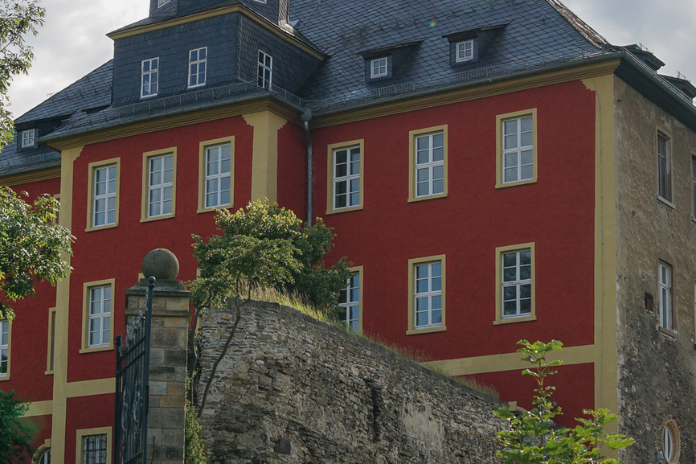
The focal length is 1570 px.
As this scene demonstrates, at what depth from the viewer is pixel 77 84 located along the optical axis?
42.1 metres

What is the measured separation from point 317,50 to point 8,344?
10557 mm

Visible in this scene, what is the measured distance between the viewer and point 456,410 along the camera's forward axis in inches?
1035

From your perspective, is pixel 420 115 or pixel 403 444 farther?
pixel 420 115

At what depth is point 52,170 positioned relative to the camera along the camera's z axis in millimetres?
39730

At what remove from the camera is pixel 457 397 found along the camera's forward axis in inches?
1044

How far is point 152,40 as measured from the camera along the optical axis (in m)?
37.2

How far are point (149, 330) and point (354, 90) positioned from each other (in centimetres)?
1952

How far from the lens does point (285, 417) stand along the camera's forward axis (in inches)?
872

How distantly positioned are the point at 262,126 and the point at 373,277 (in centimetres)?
415

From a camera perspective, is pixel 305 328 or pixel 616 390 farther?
pixel 616 390

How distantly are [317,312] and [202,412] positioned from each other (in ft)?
17.7

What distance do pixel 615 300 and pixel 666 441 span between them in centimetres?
351

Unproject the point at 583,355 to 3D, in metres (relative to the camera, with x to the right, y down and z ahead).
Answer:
(4.53, 2.36, 30.75)

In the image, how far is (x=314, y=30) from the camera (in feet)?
128

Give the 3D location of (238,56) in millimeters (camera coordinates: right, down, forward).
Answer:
(-2499, -3999, 35667)

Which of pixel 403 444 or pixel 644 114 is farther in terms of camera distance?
pixel 644 114

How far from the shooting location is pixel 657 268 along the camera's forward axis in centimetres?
3302

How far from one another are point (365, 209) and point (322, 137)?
223cm

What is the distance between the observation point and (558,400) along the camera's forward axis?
30.7 metres

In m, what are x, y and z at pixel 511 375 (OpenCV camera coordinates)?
(3.20, 2.82, 31.27)
